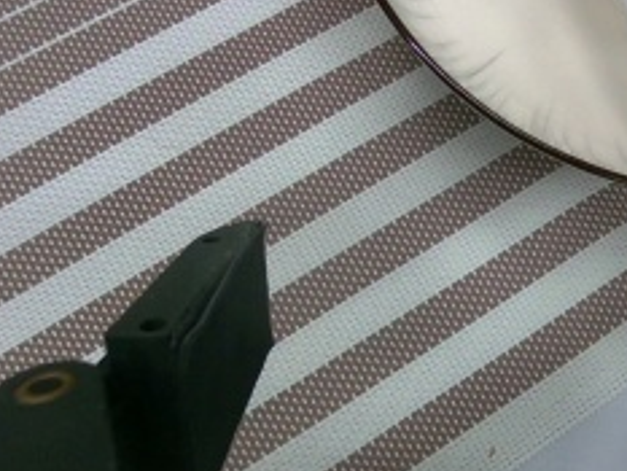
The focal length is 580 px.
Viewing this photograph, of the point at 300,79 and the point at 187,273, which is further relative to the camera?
the point at 300,79

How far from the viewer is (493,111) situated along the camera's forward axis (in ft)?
0.41

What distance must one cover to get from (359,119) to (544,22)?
0.06 m

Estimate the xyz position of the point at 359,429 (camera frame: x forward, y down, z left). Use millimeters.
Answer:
(151, 49, -12)

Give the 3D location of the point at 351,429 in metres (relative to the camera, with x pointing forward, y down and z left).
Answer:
(0.151, 0.049, -0.010)

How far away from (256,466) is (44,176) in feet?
0.31

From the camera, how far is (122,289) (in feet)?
0.53

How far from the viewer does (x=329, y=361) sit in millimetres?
153

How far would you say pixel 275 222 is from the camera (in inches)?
6.28

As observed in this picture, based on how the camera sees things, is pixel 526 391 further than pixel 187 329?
Yes

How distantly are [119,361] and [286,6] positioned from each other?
0.416 feet

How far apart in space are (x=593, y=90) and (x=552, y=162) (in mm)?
23

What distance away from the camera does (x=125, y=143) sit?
16.6 cm

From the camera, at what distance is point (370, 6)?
166mm

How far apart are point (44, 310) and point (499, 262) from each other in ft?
0.39

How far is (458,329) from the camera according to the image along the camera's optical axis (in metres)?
0.15

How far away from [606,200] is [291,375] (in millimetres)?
98

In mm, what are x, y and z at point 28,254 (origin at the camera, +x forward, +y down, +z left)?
(163, 5, 72)

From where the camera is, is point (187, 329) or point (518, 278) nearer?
point (187, 329)

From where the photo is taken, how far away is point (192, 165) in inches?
6.43

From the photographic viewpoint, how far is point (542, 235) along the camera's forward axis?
0.502 ft
